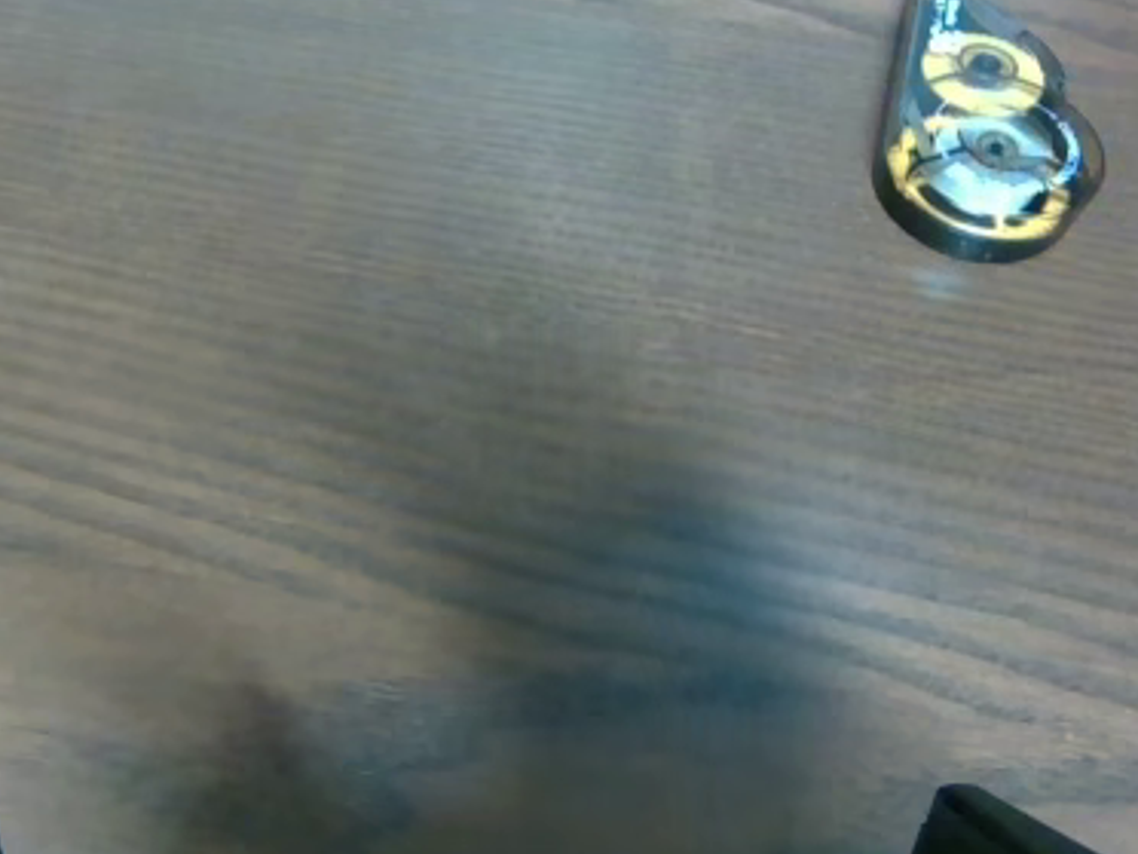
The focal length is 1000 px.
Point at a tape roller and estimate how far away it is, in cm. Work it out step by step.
Pixel: (986, 151)
Edge pixels: (896, 62), (1066, 225)
Size in the image = √((1066 − 896)² + (225 − 62)²) = 236 px
Real size ≈ 5.7 cm
Distance from the camera = focal length × real size ÷ size in the image = 1000 × 5.7 ÷ 236 = 24.2 cm
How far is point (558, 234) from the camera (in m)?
0.23
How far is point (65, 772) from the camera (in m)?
0.17
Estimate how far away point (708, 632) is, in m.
0.18
